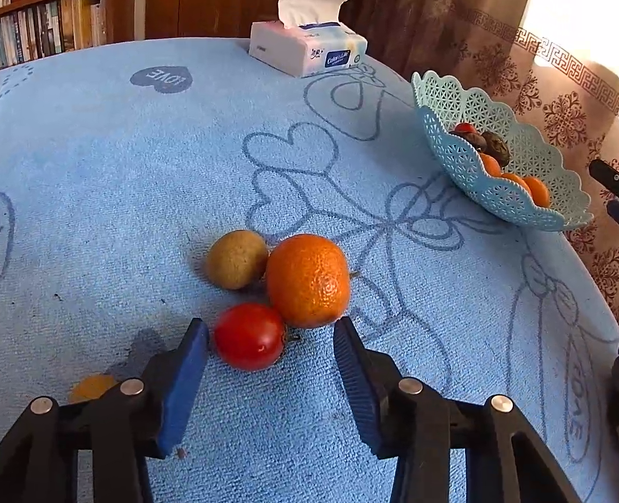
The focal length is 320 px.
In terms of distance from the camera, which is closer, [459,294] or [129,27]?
[459,294]

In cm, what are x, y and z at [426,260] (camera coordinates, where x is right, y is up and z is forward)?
(7.1, -0.6, 18.4)

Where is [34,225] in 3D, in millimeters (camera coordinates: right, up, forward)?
(-149, 13, 127)

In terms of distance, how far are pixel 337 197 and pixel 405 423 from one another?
5.90 inches

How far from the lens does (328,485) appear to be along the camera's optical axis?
0.10 metres

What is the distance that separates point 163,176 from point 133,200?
26mm

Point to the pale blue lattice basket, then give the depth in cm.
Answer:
[456,150], 19.7 cm

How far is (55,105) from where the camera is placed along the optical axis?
19.5 cm

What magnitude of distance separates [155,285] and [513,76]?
32.67 inches

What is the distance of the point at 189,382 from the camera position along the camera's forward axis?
8.1 centimetres

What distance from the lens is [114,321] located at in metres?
0.12

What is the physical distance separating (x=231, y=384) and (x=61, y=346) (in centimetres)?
7.6

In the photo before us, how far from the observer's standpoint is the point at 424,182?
23.8 centimetres

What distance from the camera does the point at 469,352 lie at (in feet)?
0.50

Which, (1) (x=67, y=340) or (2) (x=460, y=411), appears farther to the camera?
(1) (x=67, y=340)

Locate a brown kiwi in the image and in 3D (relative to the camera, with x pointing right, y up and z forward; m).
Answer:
[236,259], at (-0.030, -0.003, 0.130)

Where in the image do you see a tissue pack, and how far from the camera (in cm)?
(308, 46), 28.6 cm

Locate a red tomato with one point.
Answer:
(249, 335)

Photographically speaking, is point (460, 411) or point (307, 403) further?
point (307, 403)

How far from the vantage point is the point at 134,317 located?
0.394 ft

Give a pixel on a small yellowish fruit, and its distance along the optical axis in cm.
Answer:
(93, 386), 8.3 cm

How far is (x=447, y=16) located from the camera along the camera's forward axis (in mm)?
641
